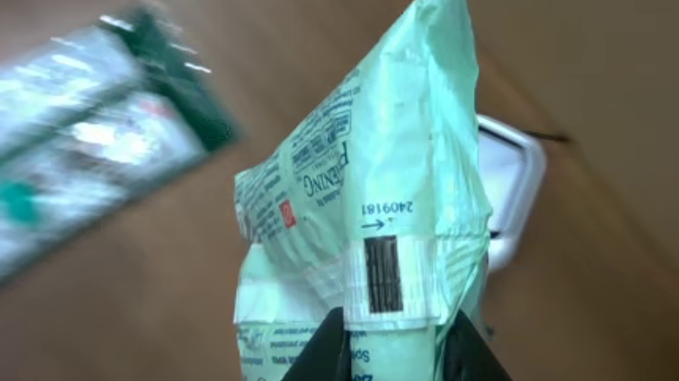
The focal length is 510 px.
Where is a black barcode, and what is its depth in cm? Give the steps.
Location: (380, 246)
Edge pixels: (380, 236), (386, 310)
Apparent span = √((386 − 380)² + (310 − 236)²) = 74 px
Physical span ≈ 1.1 cm
Distance from the camera = focal length × physical span ÷ apparent span = 510 × 1.1 ÷ 74 = 7.6 cm
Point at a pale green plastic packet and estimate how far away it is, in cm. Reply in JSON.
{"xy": [363, 208], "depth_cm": 7.8}
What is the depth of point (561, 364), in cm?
47.4
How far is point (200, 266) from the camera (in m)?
0.398
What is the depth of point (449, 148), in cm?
8.5
